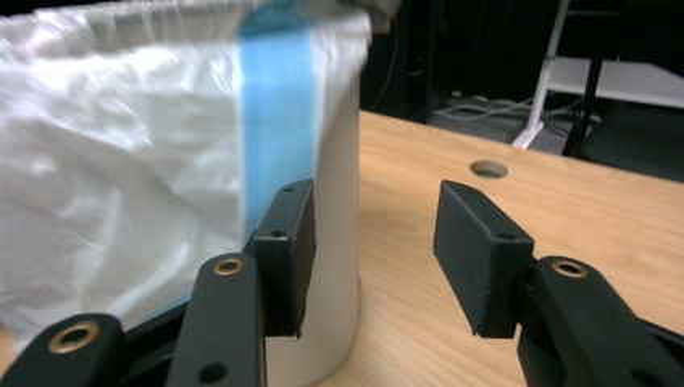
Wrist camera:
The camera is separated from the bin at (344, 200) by 208 millimetres.
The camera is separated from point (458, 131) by 1934 millimetres.
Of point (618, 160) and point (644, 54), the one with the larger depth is point (644, 54).
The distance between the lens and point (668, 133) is 890 millimetres.
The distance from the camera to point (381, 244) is 381 millimetres.
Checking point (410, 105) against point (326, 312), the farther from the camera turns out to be point (410, 105).
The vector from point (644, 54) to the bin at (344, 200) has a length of 1996 millimetres.
